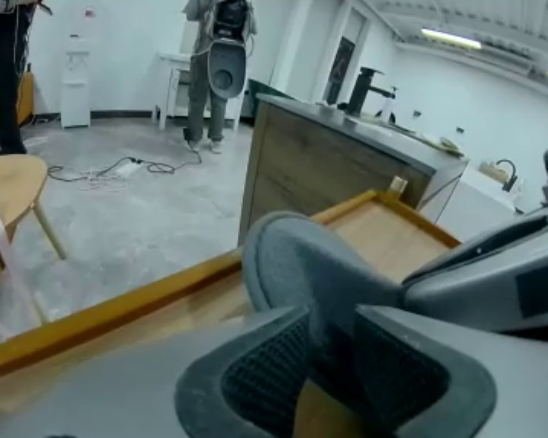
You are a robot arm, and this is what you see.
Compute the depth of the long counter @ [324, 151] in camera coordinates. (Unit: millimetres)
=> 445 millimetres, roughly.
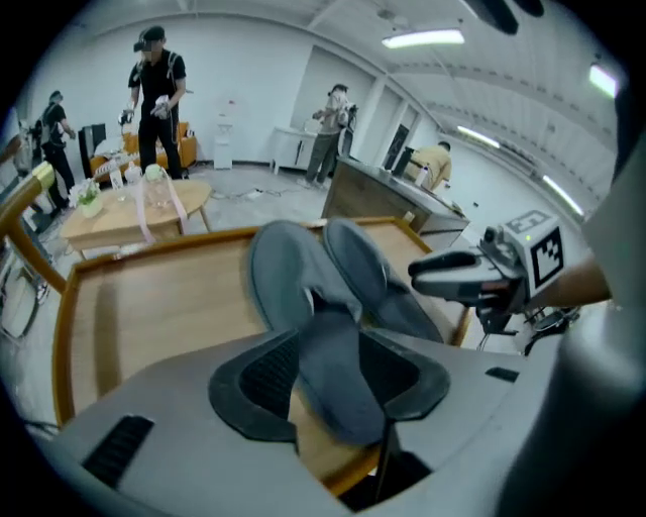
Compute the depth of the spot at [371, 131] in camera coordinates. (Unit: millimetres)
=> 3025 millimetres, roughly.
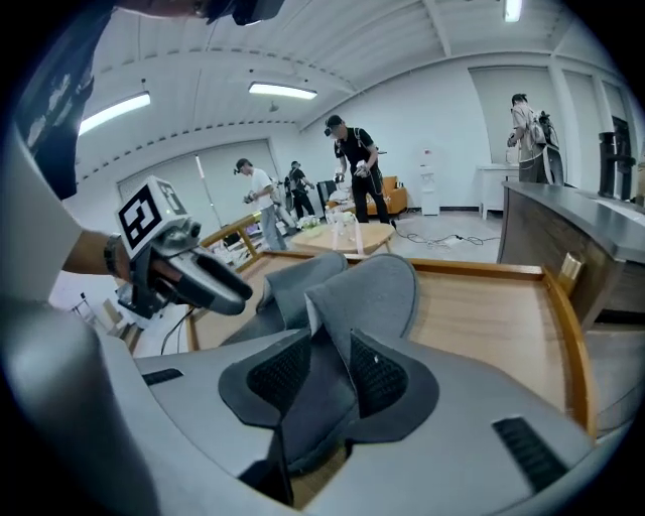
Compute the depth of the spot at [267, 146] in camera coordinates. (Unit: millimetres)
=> 3159 millimetres, roughly.
